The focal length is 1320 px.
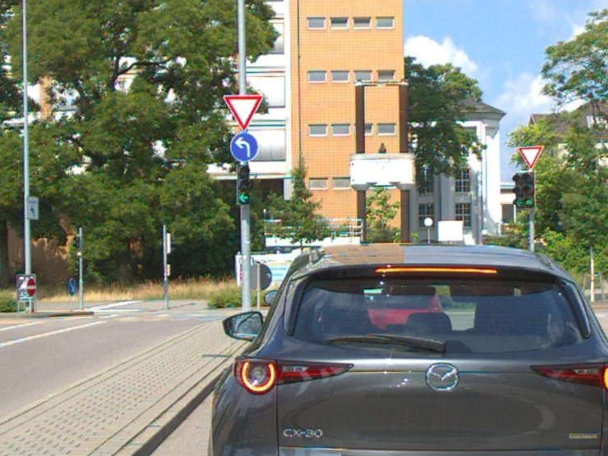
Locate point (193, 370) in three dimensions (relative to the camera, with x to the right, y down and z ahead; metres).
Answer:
(-1.32, 1.62, 15.89)

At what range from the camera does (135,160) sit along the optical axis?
68005 mm

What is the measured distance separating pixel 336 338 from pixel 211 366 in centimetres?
1182

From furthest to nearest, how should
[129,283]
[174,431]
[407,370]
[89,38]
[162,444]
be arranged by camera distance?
[129,283]
[89,38]
[174,431]
[162,444]
[407,370]

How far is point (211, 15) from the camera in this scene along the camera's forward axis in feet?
231

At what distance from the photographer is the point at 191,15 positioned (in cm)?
6713

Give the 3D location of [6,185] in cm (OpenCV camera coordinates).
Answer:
(-1405, -192, 6318)

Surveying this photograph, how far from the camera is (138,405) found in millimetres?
12160

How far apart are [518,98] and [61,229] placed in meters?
39.3

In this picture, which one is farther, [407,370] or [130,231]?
[130,231]

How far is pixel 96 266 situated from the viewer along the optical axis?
77950mm

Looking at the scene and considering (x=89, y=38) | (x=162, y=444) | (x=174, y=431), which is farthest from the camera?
(x=89, y=38)

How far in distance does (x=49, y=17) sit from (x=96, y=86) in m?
4.32

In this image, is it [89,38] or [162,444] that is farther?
[89,38]

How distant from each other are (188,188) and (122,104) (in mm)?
5276

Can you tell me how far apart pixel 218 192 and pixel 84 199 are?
14.0 meters

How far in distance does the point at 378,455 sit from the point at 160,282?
61101mm

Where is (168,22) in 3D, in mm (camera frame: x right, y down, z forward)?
(-6723, -9812, 66680)

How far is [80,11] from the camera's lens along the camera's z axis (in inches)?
2631

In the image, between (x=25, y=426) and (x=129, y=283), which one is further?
(x=129, y=283)

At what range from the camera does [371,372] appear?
4.65 meters

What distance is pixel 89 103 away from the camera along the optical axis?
76.5 meters

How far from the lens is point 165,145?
77.1 m
